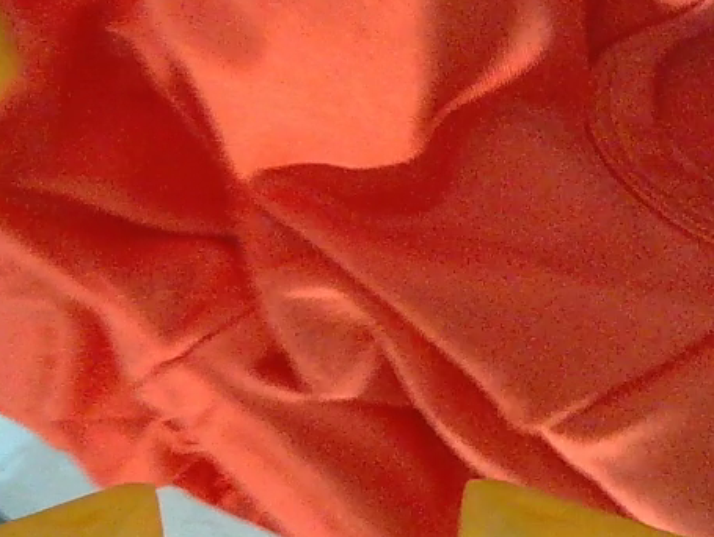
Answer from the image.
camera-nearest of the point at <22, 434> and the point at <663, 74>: the point at <663, 74>
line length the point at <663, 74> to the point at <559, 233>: 31 millimetres
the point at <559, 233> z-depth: 105 millimetres
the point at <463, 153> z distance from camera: 108 millimetres
